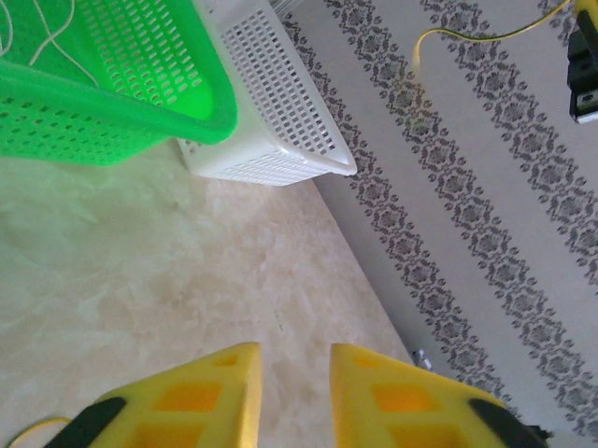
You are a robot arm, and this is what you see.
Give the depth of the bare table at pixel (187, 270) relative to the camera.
approximately 29.2 cm
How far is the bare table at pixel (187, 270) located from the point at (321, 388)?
approximately 18.6 cm
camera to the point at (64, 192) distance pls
approximately 23.3 cm
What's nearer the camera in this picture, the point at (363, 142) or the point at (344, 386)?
the point at (344, 386)
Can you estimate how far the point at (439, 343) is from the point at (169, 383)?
approximately 71.6 cm
